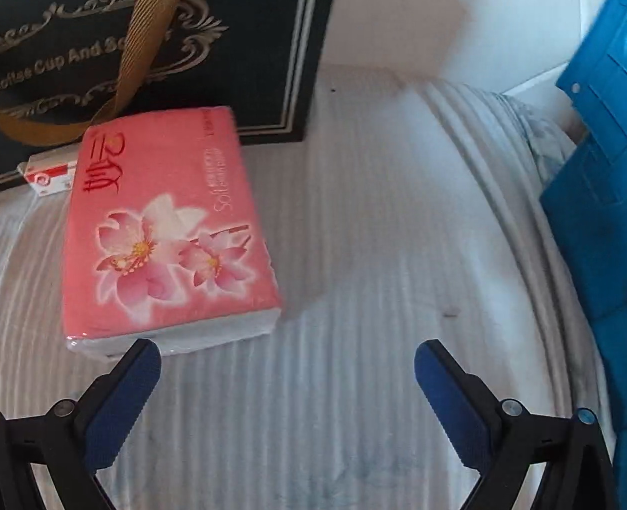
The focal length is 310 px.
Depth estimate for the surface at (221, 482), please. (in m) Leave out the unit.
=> 0.098
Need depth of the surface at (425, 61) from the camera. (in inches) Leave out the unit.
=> 10.9
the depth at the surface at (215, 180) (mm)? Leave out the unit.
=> 119
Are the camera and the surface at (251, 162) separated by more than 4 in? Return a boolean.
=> true
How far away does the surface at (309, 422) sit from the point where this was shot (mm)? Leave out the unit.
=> 116
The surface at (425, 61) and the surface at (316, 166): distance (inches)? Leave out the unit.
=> 9.0
